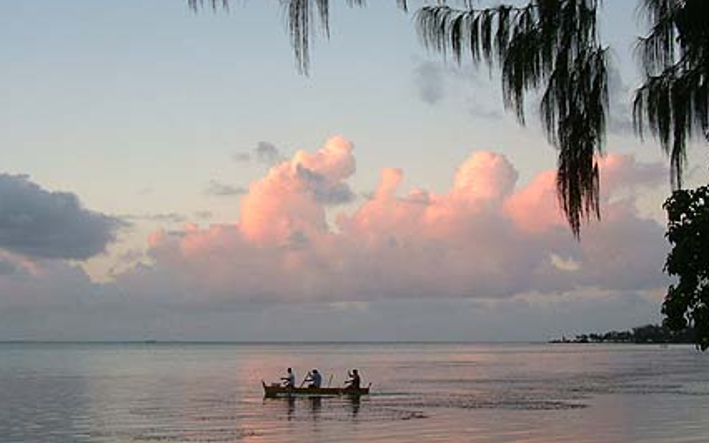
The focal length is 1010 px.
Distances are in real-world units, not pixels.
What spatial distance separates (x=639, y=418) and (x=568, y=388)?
2940cm

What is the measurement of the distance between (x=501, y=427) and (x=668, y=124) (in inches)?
1354

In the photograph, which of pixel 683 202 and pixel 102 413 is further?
pixel 102 413

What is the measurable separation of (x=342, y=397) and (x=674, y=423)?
2232cm

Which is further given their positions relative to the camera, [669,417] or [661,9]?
[669,417]

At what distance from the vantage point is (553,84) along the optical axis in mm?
6579

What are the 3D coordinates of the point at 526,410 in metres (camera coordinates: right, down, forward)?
(8.58, 9.41, 50.00)

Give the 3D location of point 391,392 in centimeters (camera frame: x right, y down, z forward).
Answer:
(251, 1144, 6762)

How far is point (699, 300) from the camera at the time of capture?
1415 centimetres

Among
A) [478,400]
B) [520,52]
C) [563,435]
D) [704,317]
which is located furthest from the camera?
[478,400]

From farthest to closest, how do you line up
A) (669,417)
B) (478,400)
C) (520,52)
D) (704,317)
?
(478,400), (669,417), (704,317), (520,52)

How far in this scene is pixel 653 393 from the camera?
6473cm

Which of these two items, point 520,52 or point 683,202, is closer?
point 520,52

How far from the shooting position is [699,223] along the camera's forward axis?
13.8m

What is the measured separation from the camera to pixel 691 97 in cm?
735

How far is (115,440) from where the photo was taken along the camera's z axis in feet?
119

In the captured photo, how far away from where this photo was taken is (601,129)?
657 centimetres

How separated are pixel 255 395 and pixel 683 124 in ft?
197

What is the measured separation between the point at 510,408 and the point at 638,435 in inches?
580

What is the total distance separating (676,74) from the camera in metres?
7.42

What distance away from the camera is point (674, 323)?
14348mm

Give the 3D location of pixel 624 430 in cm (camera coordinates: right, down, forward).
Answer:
(1049, 811, 3879)

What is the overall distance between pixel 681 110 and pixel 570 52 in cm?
120
